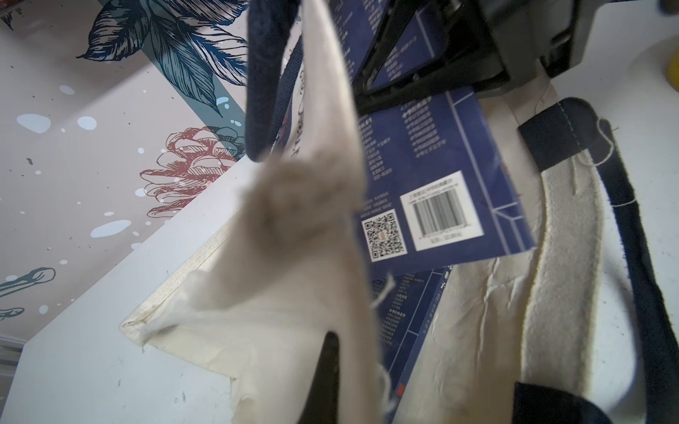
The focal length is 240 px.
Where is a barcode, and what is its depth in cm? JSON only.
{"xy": [439, 214], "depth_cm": 11.7}
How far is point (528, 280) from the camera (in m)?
0.164
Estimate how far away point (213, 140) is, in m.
0.558
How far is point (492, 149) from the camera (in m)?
0.104
